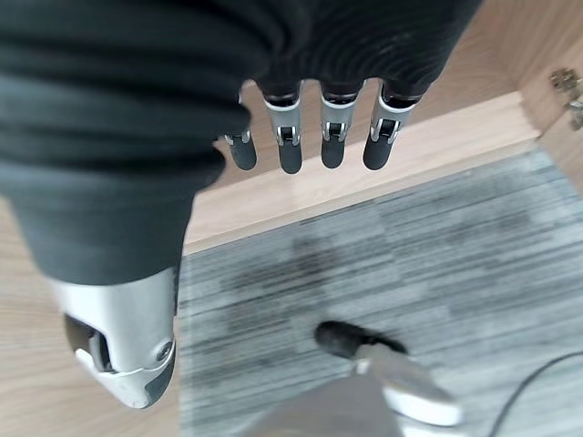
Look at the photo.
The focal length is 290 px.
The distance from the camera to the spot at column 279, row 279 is 0.668 metres.
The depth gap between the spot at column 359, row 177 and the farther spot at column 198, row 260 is 0.113 metres.
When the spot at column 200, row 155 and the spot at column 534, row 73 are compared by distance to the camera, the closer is the spot at column 200, row 155.
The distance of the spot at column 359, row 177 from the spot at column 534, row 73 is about 0.362 metres.
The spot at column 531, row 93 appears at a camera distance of 0.550 metres.
